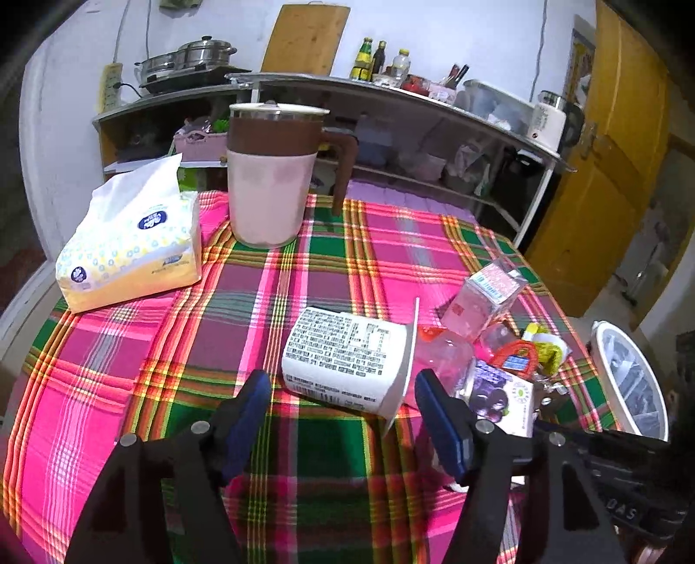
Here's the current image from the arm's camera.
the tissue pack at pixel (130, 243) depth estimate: 14 cm.
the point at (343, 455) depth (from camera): 13 cm.
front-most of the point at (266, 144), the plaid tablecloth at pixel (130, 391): The plaid tablecloth at pixel (130, 391).
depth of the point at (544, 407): 16 cm.
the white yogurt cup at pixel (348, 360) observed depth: 13 cm.
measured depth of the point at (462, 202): 109 cm.
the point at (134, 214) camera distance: 16 cm.
